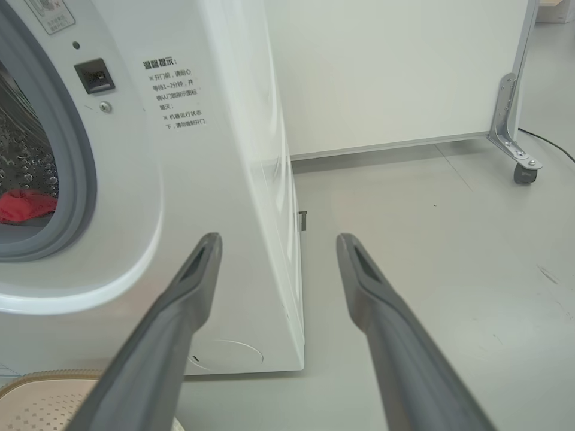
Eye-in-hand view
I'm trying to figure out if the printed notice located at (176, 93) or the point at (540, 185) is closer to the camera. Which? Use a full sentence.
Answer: For the printed notice located at (176, 93) versus the point at (540, 185), closer to the camera is the printed notice located at (176, 93).
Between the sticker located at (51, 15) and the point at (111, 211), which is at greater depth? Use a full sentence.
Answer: Out of the sticker located at (51, 15) and the point at (111, 211), the one further from the camera is the point at (111, 211).
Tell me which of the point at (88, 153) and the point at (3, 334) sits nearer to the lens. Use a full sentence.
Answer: Between the point at (88, 153) and the point at (3, 334), the one that comes first in depth is the point at (88, 153).
